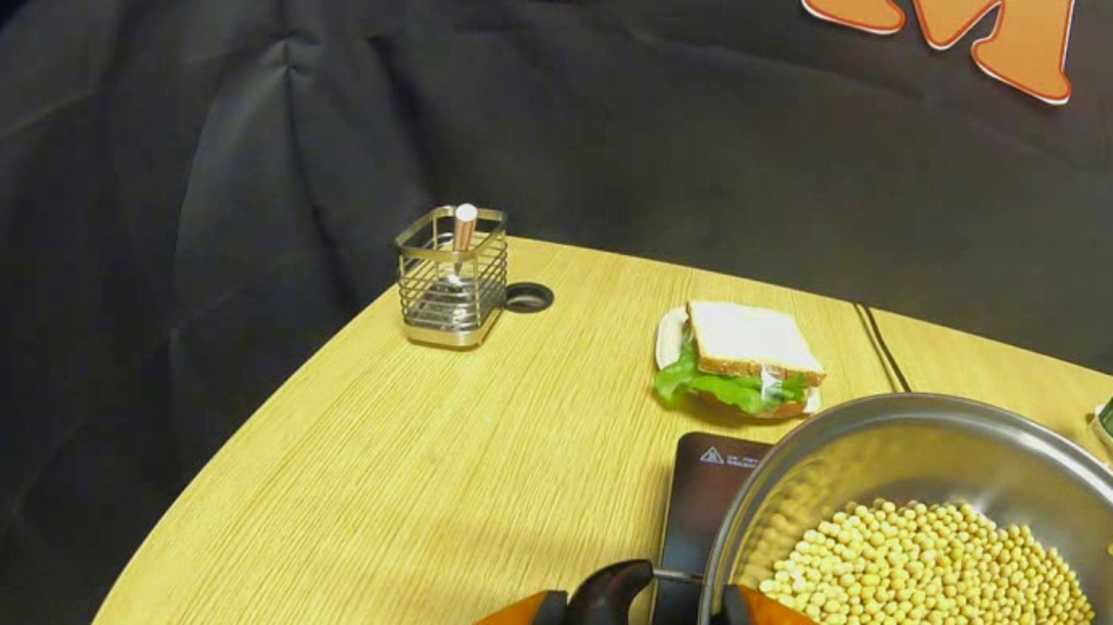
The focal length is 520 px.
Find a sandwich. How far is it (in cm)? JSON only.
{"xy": [735, 356], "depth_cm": 37.8}
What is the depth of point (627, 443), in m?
0.349
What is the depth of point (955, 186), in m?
0.511
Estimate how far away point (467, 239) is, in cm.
35.0
